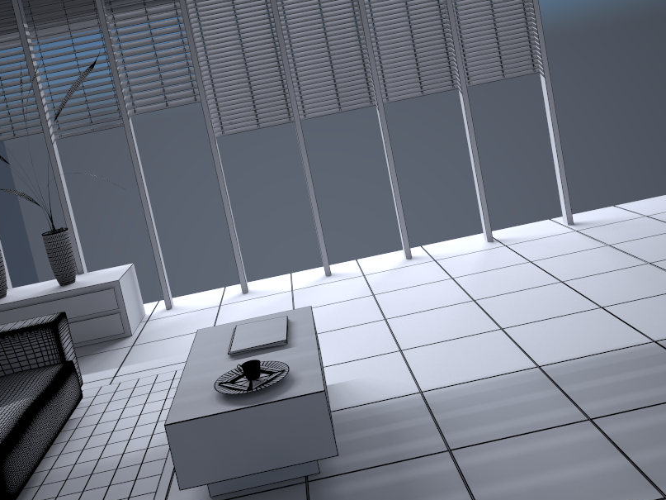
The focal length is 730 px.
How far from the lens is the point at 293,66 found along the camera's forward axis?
6008 millimetres

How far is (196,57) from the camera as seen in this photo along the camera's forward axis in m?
5.82

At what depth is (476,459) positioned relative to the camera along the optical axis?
3.01 m

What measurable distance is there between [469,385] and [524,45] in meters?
3.57

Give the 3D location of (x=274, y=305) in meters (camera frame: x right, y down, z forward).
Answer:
(-0.46, 0.42, 5.72)

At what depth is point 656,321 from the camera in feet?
13.0

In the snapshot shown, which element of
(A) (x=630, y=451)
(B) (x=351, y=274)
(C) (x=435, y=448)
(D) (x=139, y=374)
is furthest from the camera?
(B) (x=351, y=274)

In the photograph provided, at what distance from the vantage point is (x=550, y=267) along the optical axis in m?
5.28

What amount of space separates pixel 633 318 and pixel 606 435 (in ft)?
4.19

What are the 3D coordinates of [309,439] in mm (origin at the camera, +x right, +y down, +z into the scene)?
(-93, 752, 3000)

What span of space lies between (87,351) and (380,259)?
2.54 metres

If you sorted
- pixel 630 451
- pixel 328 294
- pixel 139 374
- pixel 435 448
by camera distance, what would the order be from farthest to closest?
pixel 328 294 > pixel 139 374 > pixel 435 448 > pixel 630 451

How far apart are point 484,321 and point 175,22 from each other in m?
3.49

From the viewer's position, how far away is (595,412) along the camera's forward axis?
125 inches

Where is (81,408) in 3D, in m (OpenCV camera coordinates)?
(-1.49, 0.93, 4.38)

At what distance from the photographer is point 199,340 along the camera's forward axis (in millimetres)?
3906

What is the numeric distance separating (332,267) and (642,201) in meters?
2.90

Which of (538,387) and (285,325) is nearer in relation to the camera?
(538,387)

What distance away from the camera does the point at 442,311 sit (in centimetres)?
481

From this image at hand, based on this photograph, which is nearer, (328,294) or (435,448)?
(435,448)

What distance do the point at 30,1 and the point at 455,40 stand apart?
360 cm

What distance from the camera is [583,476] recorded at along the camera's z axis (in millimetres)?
2754

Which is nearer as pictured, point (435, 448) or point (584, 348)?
point (435, 448)
